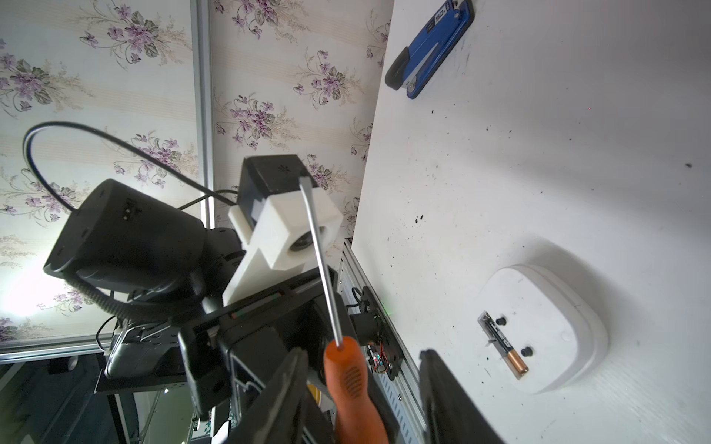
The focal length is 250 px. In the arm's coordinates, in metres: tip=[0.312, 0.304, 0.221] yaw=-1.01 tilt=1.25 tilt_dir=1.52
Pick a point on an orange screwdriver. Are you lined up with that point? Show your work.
Orange screwdriver: pixel (351, 385)
Going straight down, the gripper lands at: (644, 313)
Gap right in the image ≈ -0.013 m
Gap up in the image ≈ -0.013 m
Image right, in the arm's axes = (cos(yaw), sin(yaw)) = (cos(-1.01), sin(-1.01)) = (0.532, -0.847)
Image up, in the arm's axes = (-sin(yaw), cos(yaw)) = (0.847, 0.532)
Move = gap right × image right + gap up × image up = -0.013 × (0.532, -0.847) + (-0.013) × (0.847, 0.532) = (-0.018, 0.004) m
Target = tip + move = (0.312, 0.304) + (-0.018, 0.004) = (0.294, 0.308) m
Length of the move = √((-0.018)² + 0.004²) = 0.018 m
Lined up (within 0.02 m)? 0.018 < 0.02, so yes
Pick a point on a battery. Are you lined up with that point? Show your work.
Battery: pixel (504, 346)
Going straight down, the gripper lands at: (644, 313)
Gap right in the image ≈ -0.084 m
Gap up in the image ≈ -0.043 m
Image right, in the arm's axes = (cos(yaw), sin(yaw)) = (cos(-1.01), sin(-1.01)) = (0.532, -0.847)
Image up, in the arm's axes = (-sin(yaw), cos(yaw)) = (0.847, 0.532)
Move = gap right × image right + gap up × image up = -0.084 × (0.532, -0.847) + (-0.043) × (0.847, 0.532) = (-0.081, 0.048) m
Target = tip + move = (0.312, 0.304) + (-0.081, 0.048) = (0.231, 0.352) m
Length of the move = √((-0.081)² + 0.048²) = 0.094 m
Lined up (within 0.02 m)? 0.094 ≥ 0.02, so no
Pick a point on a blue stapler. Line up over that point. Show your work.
Blue stapler: pixel (431, 45)
Going straight down, the gripper lands at: (644, 313)
Gap right in the image ≈ -0.180 m
Gap up in the image ≈ 0.321 m
Image right, in the arm's axes = (cos(yaw), sin(yaw)) = (cos(-1.01), sin(-1.01)) = (0.532, -0.847)
Image up, in the arm's axes = (-sin(yaw), cos(yaw)) = (0.847, 0.532)
Move = gap right × image right + gap up × image up = -0.180 × (0.532, -0.847) + 0.321 × (0.847, 0.532) = (0.176, 0.323) m
Target = tip + move = (0.312, 0.304) + (0.176, 0.323) = (0.488, 0.627) m
Length of the move = √(0.176² + 0.323²) = 0.368 m
Lined up already (within 0.02 m)? 0.368 ≥ 0.02, so no
